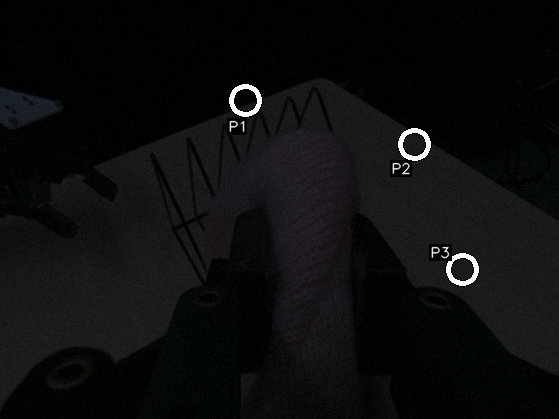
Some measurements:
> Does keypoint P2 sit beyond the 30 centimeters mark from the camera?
Yes
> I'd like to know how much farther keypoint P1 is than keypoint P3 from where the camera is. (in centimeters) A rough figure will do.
95 centimeters
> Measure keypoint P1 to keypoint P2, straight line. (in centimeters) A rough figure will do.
91 centimeters
